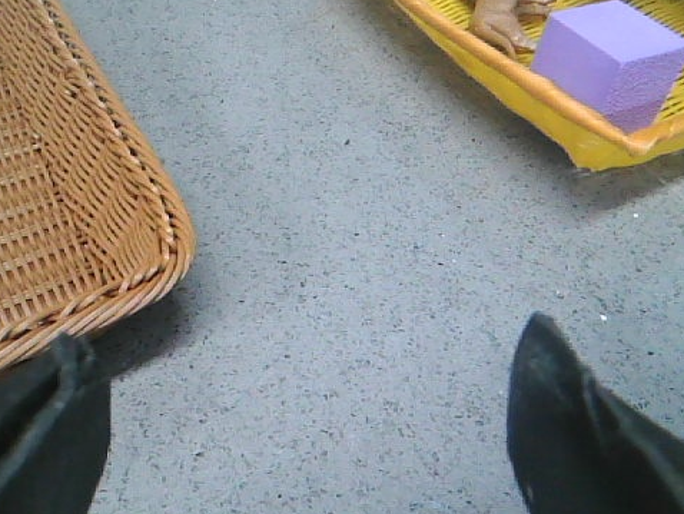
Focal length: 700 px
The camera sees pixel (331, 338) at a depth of 347 mm.
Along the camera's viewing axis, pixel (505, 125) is 460 mm out.
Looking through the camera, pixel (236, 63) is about 490 mm away.
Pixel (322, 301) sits 361 mm from the camera.
